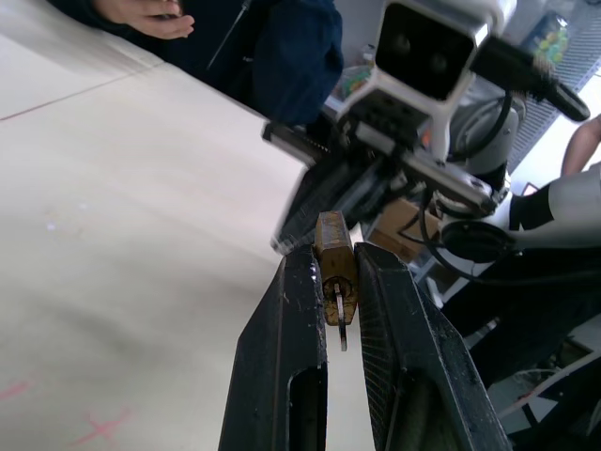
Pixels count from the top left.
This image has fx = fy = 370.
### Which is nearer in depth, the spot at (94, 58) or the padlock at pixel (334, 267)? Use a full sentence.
In this photo, of the spot at (94, 58) and the padlock at pixel (334, 267), the one closer to the camera is the padlock at pixel (334, 267).

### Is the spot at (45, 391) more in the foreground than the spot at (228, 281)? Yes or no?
Yes

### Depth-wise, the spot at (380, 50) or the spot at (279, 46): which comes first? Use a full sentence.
The nearer to the camera, of the spot at (380, 50) and the spot at (279, 46), is the spot at (380, 50).

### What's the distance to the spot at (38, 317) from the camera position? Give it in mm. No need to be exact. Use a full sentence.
The image puts the spot at (38, 317) at a depth of 195 mm.

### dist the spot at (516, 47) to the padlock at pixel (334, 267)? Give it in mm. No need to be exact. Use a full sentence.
From the spot at (516, 47) to the padlock at pixel (334, 267) it is 126 mm.

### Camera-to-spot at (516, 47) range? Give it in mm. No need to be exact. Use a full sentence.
Seen from the camera, the spot at (516, 47) lies at a depth of 148 mm.

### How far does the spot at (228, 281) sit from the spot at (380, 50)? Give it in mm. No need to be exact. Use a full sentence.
The distance from the spot at (380, 50) to the spot at (228, 281) is 198 mm.

